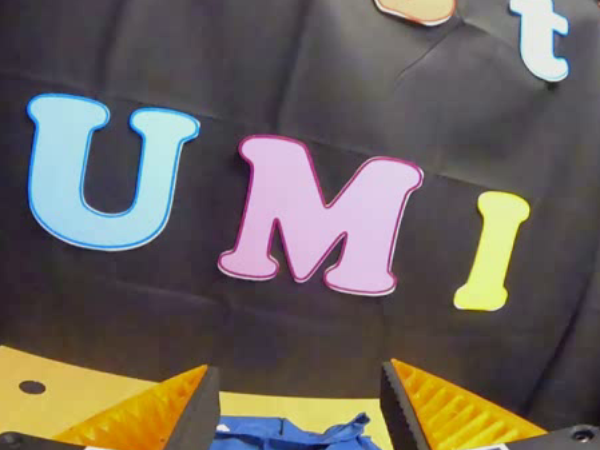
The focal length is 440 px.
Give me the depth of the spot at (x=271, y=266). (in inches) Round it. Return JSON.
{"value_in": 34}

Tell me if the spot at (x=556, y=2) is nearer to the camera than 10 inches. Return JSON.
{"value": false}

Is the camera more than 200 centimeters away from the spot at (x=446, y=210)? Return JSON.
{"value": false}

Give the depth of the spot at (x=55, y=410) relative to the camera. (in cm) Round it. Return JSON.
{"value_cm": 66}

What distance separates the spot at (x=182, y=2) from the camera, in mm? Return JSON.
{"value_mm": 726}

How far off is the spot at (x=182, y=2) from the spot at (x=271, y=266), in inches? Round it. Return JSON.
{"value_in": 25}

